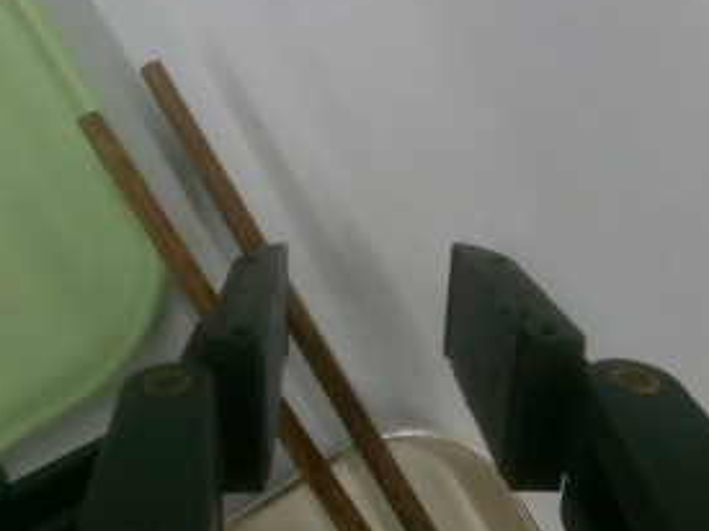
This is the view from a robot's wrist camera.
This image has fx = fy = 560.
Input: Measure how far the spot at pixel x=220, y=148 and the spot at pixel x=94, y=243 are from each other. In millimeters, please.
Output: 35 millimeters.
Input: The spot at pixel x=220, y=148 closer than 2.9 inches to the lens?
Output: No.
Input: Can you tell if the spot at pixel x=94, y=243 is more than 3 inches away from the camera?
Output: Yes.
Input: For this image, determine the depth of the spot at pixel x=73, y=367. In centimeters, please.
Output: 11.7 centimeters.
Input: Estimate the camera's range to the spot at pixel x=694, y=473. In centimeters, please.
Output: 5.5 centimeters.
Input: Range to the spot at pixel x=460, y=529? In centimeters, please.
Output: 14.3 centimeters.
